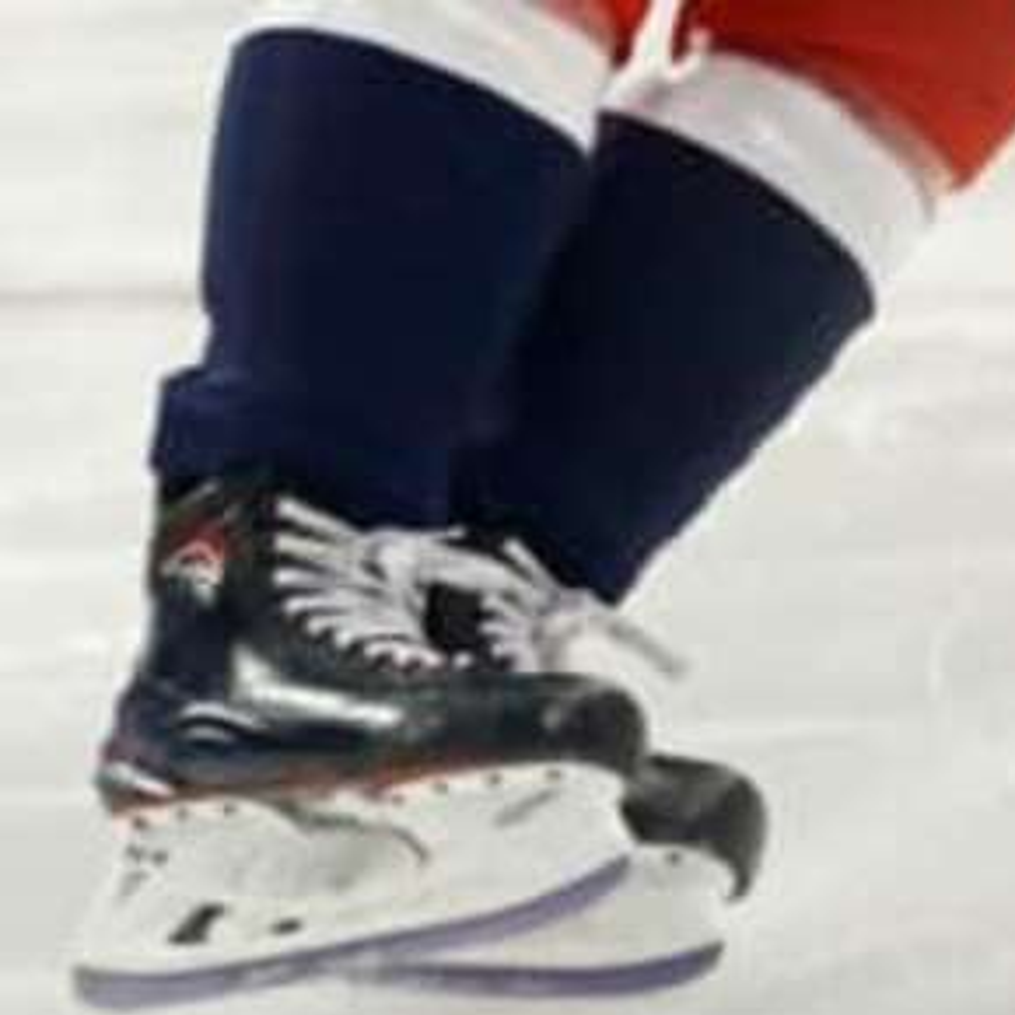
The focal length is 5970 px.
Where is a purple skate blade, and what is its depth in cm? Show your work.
Pixel: (348, 957)
Opposite edges: (82, 999), (628, 873)
Size in the image = √((628 − 82)² + (999 − 873)²) = 560 px
Physical size ≈ 28.9 cm
Depth = focal length × physical size / size in the image = 5970 × 28.9 / 560 = 308.1 cm
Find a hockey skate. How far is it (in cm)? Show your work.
Pixel: (334, 768)
Opposite edges: (110, 740), (621, 817)
Size in the image = √((621 − 110)² + (817 − 740)²) = 517 px
Physical size ≈ 26.4 cm
Depth = focal length × physical size / size in the image = 5970 × 26.4 / 517 = 304.9 cm
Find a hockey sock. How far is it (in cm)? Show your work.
Pixel: (687, 309)
Opposite edges: (540, 554), (827, 99)
Size in the image = √((827 − 540)² + (554 − 99)²) = 538 px
Physical size ≈ 29.3 cm
Depth = focal length × physical size / size in the image = 5970 × 29.3 / 538 = 325.1 cm
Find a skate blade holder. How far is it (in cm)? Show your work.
Pixel: (341, 876)
Opposite edges: (82, 932), (621, 820)
Size in the image = √((621 − 82)² + (932 − 820)²) = 551 px
Physical size ≈ 28.1 cm
Depth = focal length × physical size / size in the image = 5970 × 28.1 / 551 = 304.5 cm
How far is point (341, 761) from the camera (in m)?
3.03
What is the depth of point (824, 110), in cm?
327.2
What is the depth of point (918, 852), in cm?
342.2
